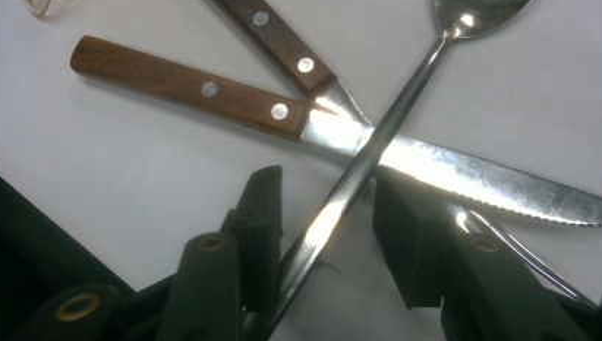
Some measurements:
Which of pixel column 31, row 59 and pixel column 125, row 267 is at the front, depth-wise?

pixel column 125, row 267

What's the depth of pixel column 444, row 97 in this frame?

11.9 cm

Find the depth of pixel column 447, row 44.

12.3 cm

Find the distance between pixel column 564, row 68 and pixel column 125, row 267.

17.7 cm

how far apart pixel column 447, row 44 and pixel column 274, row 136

7.6 cm

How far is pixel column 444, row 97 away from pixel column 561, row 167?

4.6 cm

